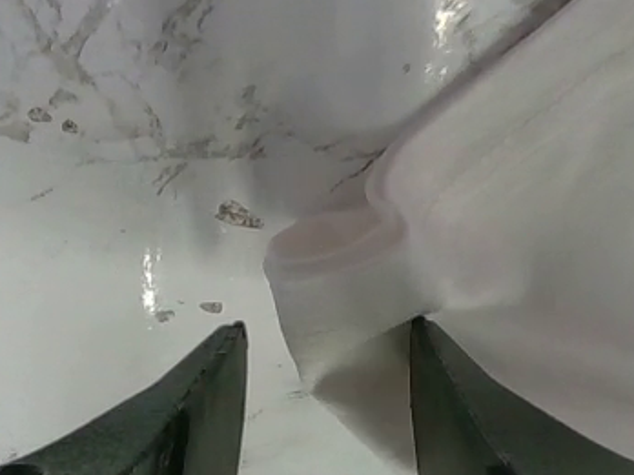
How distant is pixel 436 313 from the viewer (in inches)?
6.09

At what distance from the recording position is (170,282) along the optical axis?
0.550ft

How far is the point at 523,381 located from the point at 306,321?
64mm

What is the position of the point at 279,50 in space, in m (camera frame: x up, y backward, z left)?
(0.032, -0.121, 0.006)

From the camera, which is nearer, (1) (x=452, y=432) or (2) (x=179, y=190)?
(1) (x=452, y=432)

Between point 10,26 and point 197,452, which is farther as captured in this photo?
point 10,26

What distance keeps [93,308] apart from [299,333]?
5.6 cm

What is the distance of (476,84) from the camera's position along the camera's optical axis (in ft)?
0.414

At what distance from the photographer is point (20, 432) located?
0.725 feet

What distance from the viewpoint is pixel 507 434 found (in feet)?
0.284

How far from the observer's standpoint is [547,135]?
0.438ft

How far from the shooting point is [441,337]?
0.434 ft

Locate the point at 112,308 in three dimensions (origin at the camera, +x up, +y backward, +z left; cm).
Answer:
(-1.7, -17.5, 5.0)

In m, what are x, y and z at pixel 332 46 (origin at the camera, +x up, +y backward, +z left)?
(0.032, -0.121, -0.003)

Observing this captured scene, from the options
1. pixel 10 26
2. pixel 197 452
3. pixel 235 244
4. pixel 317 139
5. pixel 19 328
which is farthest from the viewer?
pixel 19 328

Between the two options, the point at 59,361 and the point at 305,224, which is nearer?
the point at 305,224

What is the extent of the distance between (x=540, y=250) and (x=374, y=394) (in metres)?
0.050

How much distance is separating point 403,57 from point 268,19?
24mm

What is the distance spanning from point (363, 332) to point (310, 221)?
1.03 inches

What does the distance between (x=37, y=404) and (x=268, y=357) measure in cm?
7.2

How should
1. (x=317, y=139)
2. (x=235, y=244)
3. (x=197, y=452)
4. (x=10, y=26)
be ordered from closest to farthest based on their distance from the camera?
(x=197, y=452) → (x=10, y=26) → (x=317, y=139) → (x=235, y=244)

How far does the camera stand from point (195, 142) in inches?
5.34

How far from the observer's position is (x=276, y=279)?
143mm
